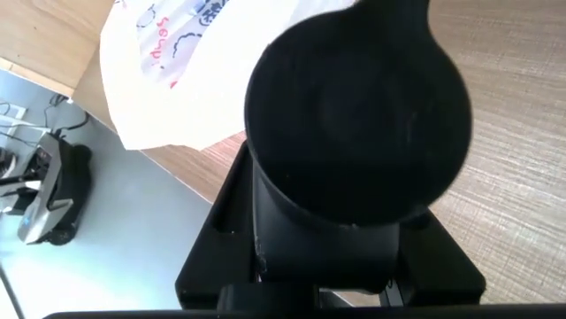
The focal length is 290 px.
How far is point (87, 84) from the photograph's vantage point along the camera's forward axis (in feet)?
2.118

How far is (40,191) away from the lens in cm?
158.3

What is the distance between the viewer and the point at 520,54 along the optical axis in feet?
0.837

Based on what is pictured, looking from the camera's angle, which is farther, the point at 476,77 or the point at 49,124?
the point at 49,124

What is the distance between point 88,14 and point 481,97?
2.483 feet

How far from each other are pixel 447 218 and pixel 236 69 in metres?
0.228

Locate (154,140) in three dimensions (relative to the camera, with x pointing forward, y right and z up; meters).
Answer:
(0.308, -0.135, 0.018)

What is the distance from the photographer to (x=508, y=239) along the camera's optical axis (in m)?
0.224

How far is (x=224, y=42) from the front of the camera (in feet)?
0.854

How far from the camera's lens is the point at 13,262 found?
2012 millimetres

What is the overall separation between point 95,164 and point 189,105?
182.2cm

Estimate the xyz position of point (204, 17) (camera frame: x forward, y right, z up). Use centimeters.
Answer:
(38.9, -10.3, 18.8)

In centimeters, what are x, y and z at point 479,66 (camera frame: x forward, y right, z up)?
(26.8, 18.5, 8.4)

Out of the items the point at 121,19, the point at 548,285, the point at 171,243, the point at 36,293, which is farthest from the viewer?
the point at 36,293

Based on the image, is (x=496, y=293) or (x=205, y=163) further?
(x=205, y=163)

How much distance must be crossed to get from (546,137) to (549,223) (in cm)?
6.8

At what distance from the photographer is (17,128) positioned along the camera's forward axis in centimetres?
216.5

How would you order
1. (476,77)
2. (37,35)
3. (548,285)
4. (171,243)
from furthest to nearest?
(171,243)
(37,35)
(476,77)
(548,285)

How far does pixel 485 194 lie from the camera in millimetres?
239

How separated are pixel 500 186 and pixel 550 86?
0.093m

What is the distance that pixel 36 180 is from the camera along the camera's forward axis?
63.70 inches

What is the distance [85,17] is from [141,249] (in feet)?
3.626
